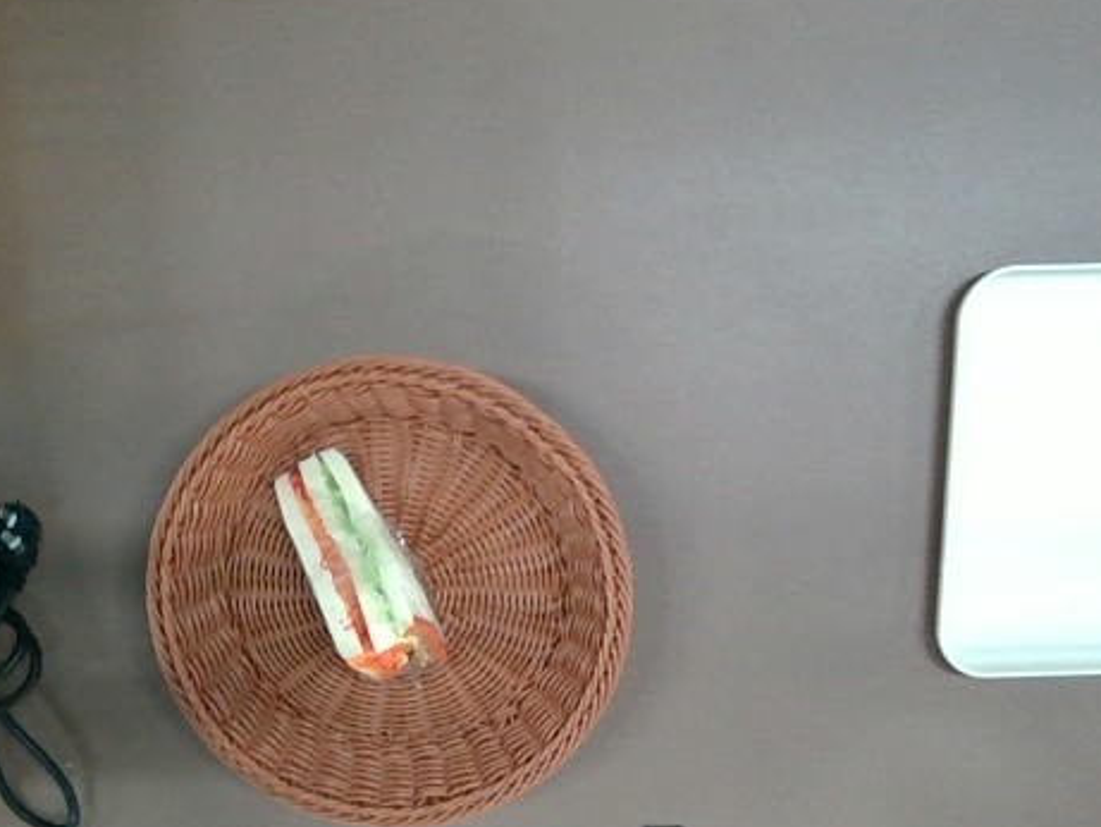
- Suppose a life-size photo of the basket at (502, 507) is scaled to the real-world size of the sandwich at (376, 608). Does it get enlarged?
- no
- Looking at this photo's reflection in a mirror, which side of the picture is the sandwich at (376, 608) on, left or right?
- right
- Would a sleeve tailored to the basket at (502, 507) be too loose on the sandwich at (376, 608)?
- yes
